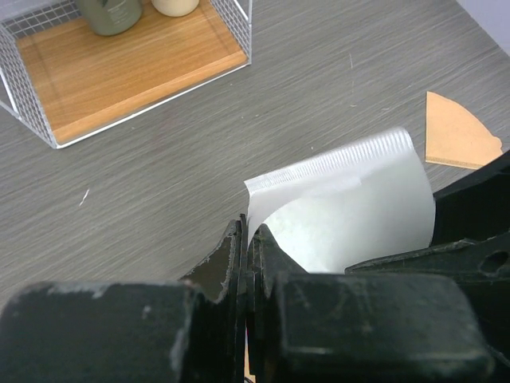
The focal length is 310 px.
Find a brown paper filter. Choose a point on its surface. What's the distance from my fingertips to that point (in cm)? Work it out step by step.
Where the fingertips would meet: at (248, 231), depth ≈ 14.9 cm
Brown paper filter: at (459, 141), depth ≈ 44.8 cm
Ahead = object depth - fingertip depth = 44.8 - 14.9 = 29.9 cm
Right of the fingertips ≈ 29.8 cm
Down from the fingertips ≈ -9.3 cm
Total distance = √(ahead² + right² + down²) = √(29.9² + 29.8² + (-9.3)²) = 43.2 cm
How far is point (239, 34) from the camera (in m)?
0.447
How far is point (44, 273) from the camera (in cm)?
37.0
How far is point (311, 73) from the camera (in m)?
0.474
